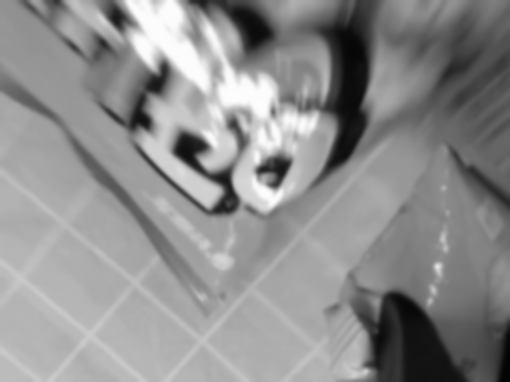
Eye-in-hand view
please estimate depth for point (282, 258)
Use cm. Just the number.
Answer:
24.8
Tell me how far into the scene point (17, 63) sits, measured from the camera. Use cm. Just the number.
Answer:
16.9
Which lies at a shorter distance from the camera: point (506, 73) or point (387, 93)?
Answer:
point (387, 93)
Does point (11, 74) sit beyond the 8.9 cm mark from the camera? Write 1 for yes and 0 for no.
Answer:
1
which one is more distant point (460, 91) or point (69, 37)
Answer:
point (460, 91)
